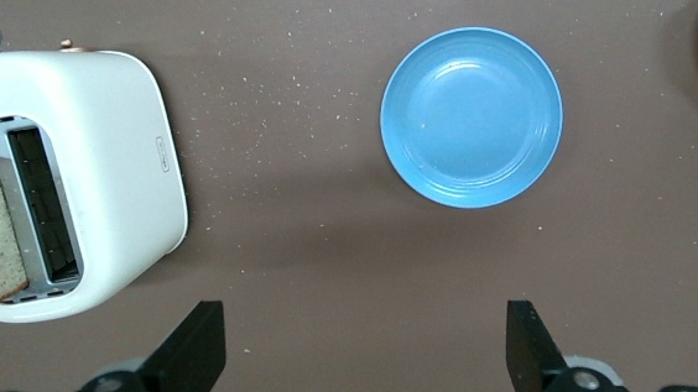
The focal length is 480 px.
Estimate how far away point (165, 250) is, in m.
0.497
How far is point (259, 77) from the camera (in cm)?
53.0
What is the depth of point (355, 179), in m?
0.549
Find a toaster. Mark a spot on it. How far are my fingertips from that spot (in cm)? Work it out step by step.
Where the fingertips would meet: pixel (367, 311), depth ≈ 16.4 cm
Toaster: pixel (89, 174), depth ≈ 38.1 cm
Forward = object depth − fingertip depth = 38.1 − 16.4 = 21.7 cm
Right of the fingertips ≈ -23.6 cm
Down from the fingertips ≈ -2.6 cm
Distance = √(forward² + right² + down²) = √(21.7² + (-23.6)² + (-2.6)²) = 32.2 cm
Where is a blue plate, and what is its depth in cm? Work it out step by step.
Pixel: (472, 103)
Edges: (380, 117), (562, 117)
Span in the image = 562 − 380 = 182 px
Actual span ≈ 19.8 cm
Depth = focal length × actual span ÷ span in the image = 480 × 19.8 ÷ 182 = 52.2 cm
